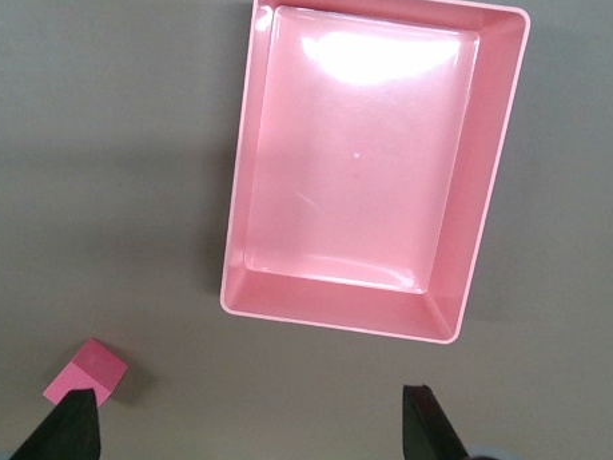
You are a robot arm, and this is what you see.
State the lateral offset of the pink tray @ 378,92 with respect to the gripper tips. In mm, please. A rough figure will do.
Right: 115 mm

Looking at the wrist feed, should the fingers be moved up or down to point at the pink tray @ 378,92?
Up

